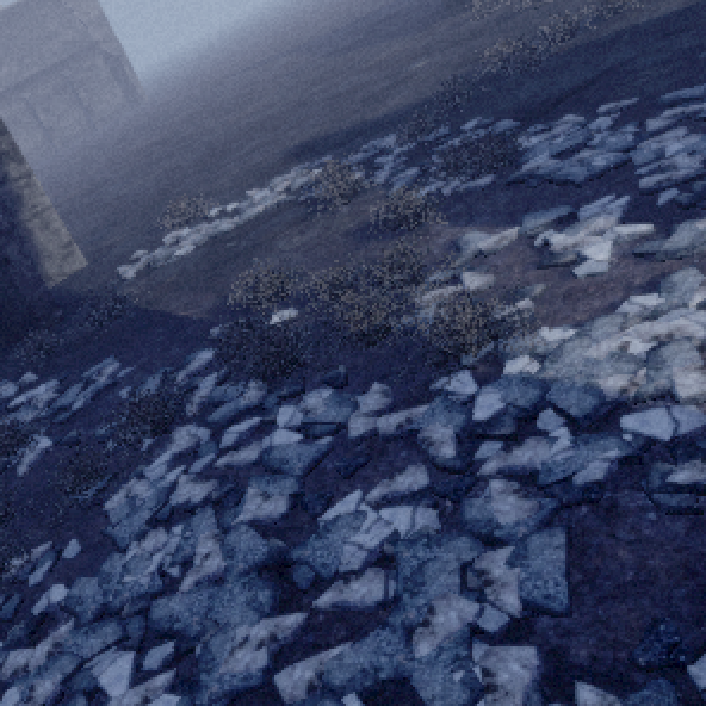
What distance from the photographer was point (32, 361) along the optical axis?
41.7 ft

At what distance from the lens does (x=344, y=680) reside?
4.40 m

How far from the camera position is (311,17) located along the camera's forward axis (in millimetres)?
64611

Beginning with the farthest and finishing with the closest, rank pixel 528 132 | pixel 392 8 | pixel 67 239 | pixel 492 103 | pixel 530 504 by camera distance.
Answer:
pixel 392 8
pixel 67 239
pixel 492 103
pixel 528 132
pixel 530 504

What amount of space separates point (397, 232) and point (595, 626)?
7096mm

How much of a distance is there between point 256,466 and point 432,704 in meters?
3.16

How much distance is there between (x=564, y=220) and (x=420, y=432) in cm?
367

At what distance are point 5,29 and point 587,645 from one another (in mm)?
76812

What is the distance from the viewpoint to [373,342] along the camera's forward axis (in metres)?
8.04

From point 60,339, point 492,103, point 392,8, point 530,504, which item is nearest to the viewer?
point 530,504

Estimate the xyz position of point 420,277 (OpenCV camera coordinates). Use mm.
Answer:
(665, -849, 8715)

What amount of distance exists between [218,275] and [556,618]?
9.16m

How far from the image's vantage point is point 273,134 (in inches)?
872

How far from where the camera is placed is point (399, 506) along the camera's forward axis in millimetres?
5553

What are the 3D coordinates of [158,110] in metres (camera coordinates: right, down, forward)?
(-14.25, -17.51, 53.13)

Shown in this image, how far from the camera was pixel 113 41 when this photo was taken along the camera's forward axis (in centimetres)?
7157

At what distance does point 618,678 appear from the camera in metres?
3.99

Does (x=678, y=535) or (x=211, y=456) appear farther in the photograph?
(x=211, y=456)

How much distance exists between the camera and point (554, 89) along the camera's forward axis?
13473 mm

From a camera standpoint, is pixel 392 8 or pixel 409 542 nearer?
pixel 409 542

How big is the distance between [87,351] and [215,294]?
2380mm

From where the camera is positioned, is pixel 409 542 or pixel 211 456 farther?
pixel 211 456

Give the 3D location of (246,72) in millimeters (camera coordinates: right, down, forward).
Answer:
(-6796, -17207, 46066)
